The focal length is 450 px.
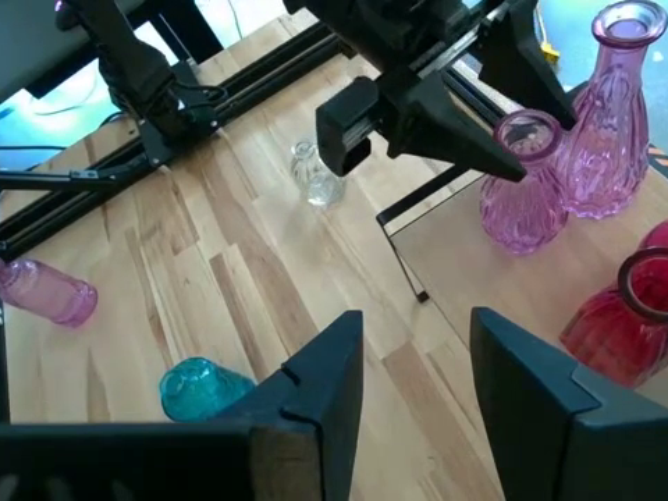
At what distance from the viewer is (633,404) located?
0.192 ft

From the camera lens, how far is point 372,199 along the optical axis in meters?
0.580

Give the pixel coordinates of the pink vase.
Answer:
[521,188]

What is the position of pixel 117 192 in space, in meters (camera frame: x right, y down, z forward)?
(-0.344, -0.093, 0.755)

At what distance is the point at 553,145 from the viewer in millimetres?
239

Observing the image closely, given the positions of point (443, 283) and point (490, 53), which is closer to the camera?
point (490, 53)

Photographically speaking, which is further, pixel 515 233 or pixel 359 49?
pixel 515 233

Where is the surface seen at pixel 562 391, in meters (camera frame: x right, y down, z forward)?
(0.033, 0.021, 0.063)

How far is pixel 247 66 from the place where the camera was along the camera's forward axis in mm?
791

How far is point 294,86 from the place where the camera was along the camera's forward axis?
0.736 metres

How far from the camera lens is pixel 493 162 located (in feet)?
0.784

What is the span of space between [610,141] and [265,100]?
1.905ft

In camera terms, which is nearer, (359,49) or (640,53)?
(640,53)

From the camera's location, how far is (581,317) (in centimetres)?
25.6

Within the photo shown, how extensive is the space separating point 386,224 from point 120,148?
2.003ft

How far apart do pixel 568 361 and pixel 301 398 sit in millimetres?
45

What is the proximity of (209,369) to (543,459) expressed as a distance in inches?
16.49

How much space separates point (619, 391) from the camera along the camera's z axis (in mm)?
62
